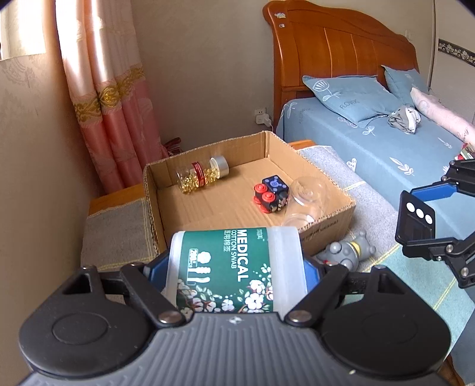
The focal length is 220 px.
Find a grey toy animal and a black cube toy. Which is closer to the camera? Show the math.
Grey toy animal: pixel (347, 254), depth ≈ 24.9 cm
Black cube toy: pixel (271, 193), depth ≈ 32.5 cm
Comparison: 24.9 < 32.5
Answer: grey toy animal
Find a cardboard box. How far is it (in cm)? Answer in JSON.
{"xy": [223, 204], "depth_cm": 36.6}
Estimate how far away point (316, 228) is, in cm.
24.1
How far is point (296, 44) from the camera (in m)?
0.952
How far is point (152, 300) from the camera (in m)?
0.068
